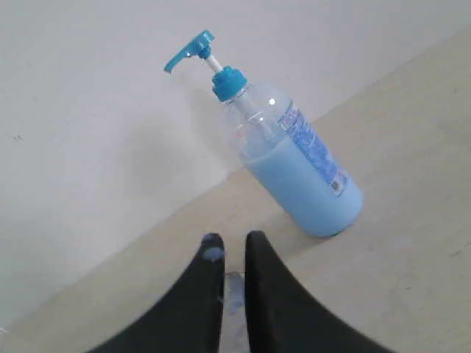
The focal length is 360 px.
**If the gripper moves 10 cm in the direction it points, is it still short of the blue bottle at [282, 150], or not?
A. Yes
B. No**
A.

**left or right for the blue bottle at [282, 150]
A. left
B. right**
B.

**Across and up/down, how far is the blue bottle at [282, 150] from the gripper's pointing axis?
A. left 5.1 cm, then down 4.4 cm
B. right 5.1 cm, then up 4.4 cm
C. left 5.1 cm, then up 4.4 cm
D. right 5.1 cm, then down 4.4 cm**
D.

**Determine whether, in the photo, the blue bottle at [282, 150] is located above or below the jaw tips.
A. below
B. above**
B.

